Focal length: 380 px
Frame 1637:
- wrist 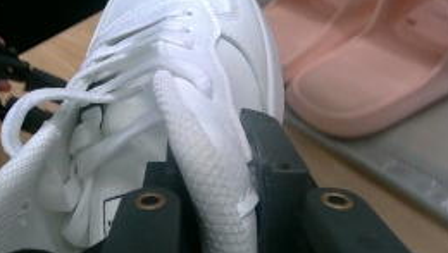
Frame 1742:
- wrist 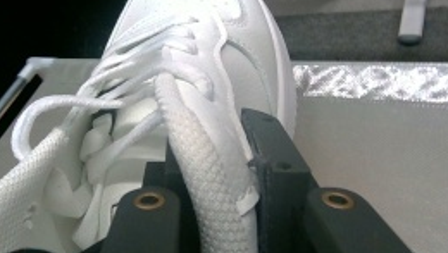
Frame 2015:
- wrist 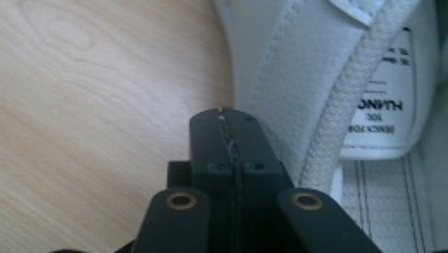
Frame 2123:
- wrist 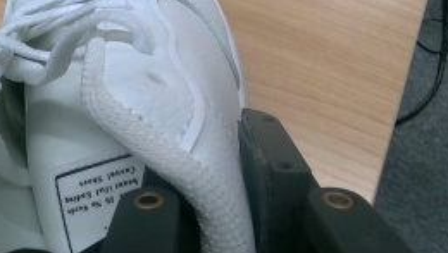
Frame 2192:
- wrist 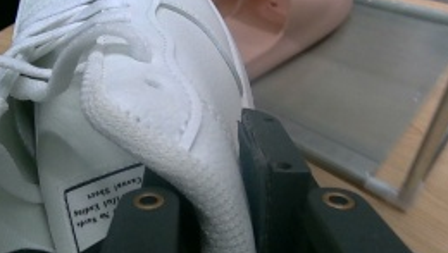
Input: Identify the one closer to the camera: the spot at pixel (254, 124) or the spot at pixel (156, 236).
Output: spot at pixel (156, 236)
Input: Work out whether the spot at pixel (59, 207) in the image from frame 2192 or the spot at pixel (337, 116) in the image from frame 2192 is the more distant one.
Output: spot at pixel (337, 116) in the image from frame 2192
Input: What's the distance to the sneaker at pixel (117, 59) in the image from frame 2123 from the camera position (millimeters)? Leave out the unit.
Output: 85
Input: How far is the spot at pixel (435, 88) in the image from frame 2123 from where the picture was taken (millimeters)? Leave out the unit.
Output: 946
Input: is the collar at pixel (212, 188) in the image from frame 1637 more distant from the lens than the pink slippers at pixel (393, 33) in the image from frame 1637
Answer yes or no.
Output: no
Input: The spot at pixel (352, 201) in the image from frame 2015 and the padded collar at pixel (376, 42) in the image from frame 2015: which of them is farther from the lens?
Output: spot at pixel (352, 201) in the image from frame 2015
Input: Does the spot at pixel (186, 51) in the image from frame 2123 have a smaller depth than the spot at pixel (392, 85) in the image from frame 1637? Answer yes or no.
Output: yes
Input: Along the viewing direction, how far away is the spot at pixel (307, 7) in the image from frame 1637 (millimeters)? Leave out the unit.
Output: 414
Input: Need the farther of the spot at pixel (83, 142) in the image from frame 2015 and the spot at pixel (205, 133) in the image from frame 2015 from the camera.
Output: spot at pixel (83, 142) in the image from frame 2015
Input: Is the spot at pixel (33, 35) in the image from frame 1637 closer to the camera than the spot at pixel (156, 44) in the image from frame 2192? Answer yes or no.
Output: no
